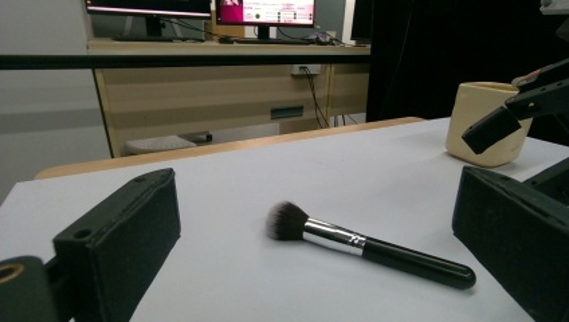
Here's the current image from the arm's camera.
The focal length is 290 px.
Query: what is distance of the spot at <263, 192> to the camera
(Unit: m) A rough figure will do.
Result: The spot at <263, 192> sits about 0.33 m away.
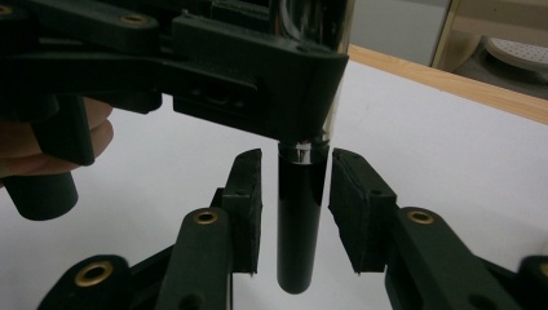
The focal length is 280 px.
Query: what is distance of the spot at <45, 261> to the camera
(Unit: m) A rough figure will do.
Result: The spot at <45, 261> sits about 0.23 m away.
